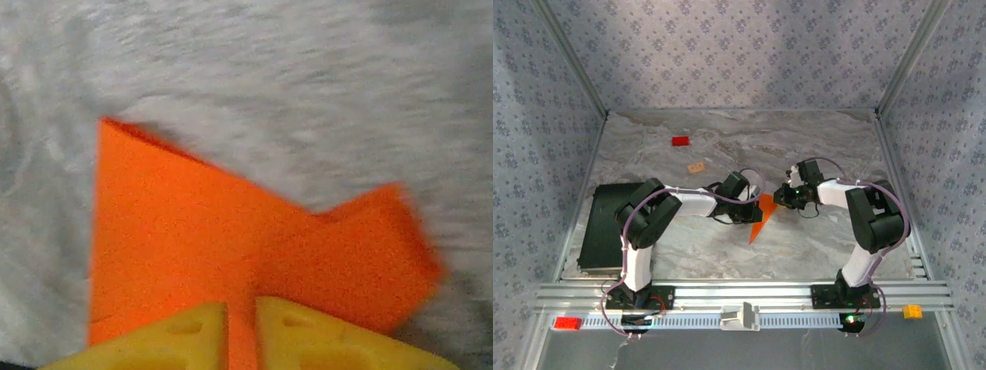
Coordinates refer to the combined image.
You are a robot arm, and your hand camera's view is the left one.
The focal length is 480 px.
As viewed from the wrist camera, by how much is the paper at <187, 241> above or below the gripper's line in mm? About 8 mm up.
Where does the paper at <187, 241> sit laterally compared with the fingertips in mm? That's 12 mm left.
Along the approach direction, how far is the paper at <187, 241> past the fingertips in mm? Approximately 16 mm.
